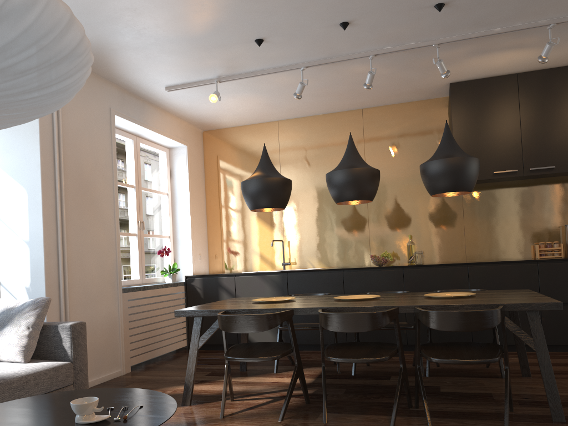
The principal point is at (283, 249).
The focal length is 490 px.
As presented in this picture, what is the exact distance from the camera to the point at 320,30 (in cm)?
385

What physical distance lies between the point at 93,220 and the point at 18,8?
350cm

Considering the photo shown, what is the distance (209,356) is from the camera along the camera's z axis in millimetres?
5331

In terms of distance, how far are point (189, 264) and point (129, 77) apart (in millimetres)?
2328

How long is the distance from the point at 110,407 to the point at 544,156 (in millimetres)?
4711

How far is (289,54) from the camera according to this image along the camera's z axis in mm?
4272

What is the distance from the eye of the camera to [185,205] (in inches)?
240

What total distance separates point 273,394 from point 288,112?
140 inches

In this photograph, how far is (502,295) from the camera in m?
3.41

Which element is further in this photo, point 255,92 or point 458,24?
point 255,92

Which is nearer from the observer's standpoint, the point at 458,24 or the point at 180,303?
the point at 458,24

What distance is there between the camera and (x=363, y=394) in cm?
356

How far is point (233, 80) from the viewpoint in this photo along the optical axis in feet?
15.5

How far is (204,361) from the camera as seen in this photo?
5.07 meters

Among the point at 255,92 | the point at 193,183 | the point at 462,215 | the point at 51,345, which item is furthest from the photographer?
the point at 193,183

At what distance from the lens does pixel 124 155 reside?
5020 centimetres

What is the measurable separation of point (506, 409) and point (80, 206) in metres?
3.57

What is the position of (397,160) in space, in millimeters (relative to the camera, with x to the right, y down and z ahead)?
(1338, -1053, 5786)

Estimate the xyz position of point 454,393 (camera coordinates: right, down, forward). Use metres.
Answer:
(1.20, 1.01, 3.46)

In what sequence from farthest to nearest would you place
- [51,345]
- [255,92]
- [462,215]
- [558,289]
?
[462,215], [255,92], [558,289], [51,345]

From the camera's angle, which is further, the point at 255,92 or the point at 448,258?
the point at 448,258

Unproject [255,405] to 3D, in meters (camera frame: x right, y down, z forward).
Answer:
(-0.20, 1.08, 3.41)

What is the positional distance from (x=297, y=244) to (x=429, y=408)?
3.27m
